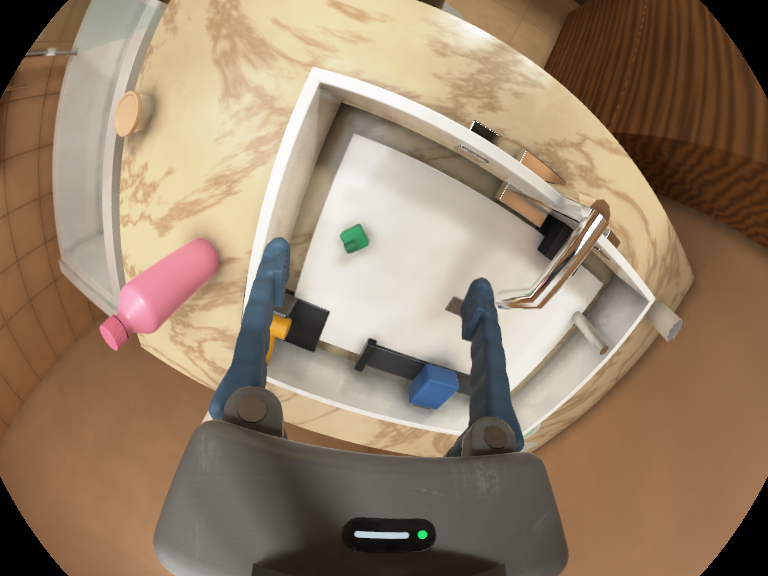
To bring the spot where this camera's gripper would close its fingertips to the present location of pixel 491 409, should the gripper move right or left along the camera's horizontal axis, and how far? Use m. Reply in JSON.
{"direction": "right", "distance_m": 0.043}

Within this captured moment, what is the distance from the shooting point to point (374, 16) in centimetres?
17.0

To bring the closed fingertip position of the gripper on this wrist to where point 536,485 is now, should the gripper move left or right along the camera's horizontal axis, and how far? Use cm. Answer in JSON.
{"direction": "right", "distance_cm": 4.3}

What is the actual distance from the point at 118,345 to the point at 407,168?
0.357m

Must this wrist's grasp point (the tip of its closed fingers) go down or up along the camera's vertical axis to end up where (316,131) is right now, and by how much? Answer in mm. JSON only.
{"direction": "up", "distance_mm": 140}

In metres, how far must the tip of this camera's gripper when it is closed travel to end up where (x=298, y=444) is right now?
0.135

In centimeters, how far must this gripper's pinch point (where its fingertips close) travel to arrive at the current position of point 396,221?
12.5

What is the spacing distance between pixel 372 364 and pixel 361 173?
0.893 ft

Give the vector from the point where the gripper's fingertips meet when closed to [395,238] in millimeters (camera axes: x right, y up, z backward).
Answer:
(16, 49, -115)

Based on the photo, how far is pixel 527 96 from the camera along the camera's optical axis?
207mm

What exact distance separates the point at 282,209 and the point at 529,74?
318mm

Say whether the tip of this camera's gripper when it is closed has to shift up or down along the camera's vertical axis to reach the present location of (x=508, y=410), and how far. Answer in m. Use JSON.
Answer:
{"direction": "down", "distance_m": 0.055}

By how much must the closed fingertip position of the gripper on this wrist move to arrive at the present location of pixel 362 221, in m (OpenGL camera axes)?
(-0.022, 0.067, -0.106)

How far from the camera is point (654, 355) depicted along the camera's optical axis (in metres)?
0.370

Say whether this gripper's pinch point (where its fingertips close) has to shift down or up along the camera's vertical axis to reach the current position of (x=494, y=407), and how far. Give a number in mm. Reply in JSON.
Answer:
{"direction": "down", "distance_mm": 53}

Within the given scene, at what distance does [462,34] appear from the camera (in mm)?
176

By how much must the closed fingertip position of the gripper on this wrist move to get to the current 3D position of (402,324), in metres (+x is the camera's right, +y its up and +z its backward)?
(0.028, -0.058, -0.175)

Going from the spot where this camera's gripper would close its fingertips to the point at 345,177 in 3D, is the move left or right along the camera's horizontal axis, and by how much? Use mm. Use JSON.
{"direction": "left", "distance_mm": 39}

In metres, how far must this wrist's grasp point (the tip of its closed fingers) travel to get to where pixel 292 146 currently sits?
0.126

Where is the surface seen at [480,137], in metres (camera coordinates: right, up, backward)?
(0.075, 0.116, -0.166)
